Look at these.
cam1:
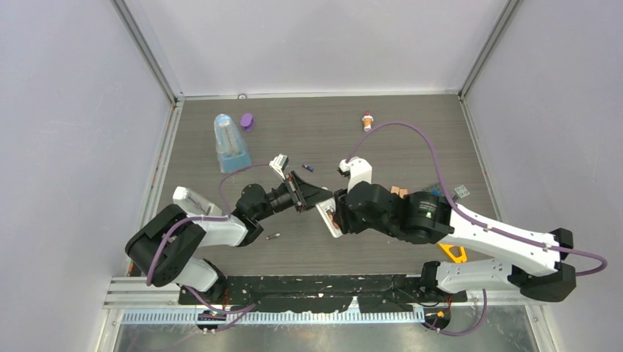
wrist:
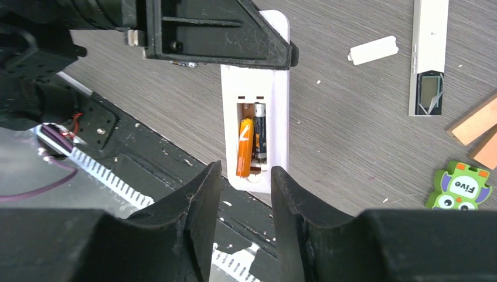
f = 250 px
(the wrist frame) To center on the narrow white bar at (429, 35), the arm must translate right.
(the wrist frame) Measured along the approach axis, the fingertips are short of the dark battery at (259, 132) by 1.6 in.
